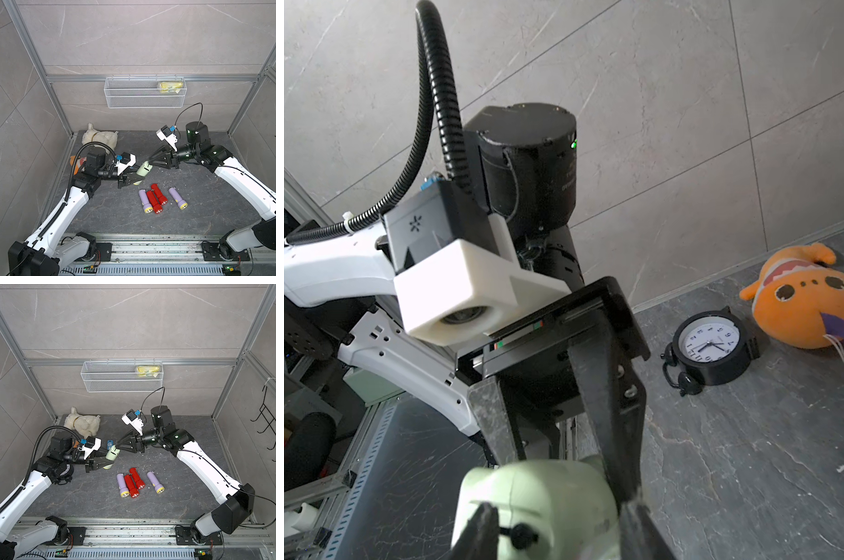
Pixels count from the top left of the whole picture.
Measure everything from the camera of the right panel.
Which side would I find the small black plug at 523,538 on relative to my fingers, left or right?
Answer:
Left!
